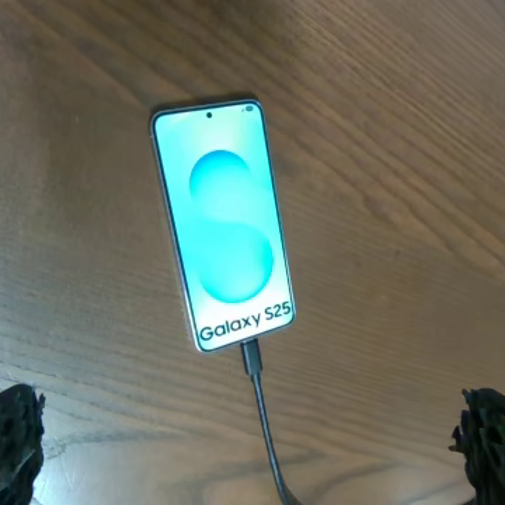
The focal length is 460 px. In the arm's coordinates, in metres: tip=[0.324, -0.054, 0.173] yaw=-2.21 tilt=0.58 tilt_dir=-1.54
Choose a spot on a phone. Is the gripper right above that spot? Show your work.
Phone: pixel (211, 142)
Where the gripper would land: (101, 281)
Offset right in the image ≈ 0.062 m
Offset up in the image ≈ 0.080 m
Image right, in the arm's axes = (cos(yaw), sin(yaw)) = (cos(-2.21), sin(-2.21)) = (-0.597, -0.803)
Image up, in the arm's axes = (-sin(yaw), cos(yaw)) = (0.803, -0.597)
Move = offset right × image right + offset up × image up = 0.062 × (-0.597, -0.803) + 0.080 × (0.803, -0.597) = (0.027, -0.098) m
Goal = tip + move = (0.324, -0.054) + (0.027, -0.098) = (0.351, -0.152) m
Distance to move = √(0.027² + (-0.098)²) = 0.102 m
Lined up (within 0.02 m)? 0.102 ≥ 0.02, so no
